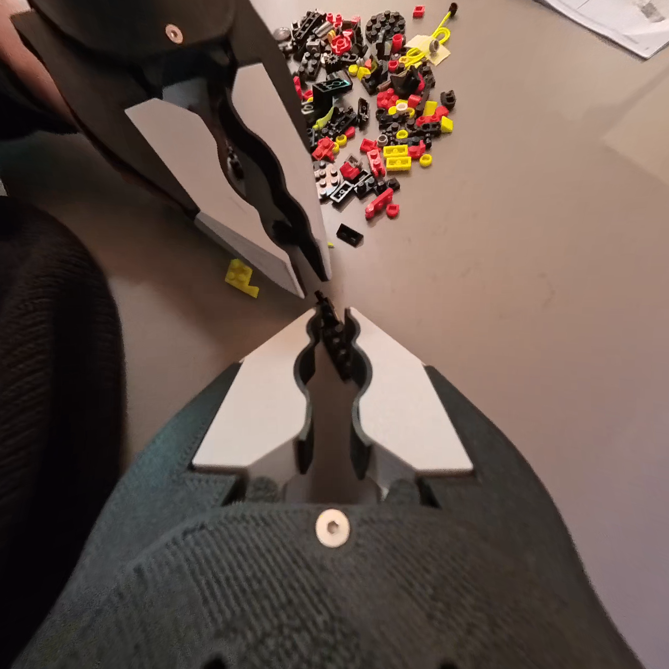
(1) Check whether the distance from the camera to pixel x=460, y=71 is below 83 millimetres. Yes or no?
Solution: no
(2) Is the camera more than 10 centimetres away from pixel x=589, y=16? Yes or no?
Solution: yes
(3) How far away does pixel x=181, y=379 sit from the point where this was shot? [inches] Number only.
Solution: 6.9
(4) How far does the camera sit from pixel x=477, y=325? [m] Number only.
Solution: 0.160
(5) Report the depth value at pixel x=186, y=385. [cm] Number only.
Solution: 17.3
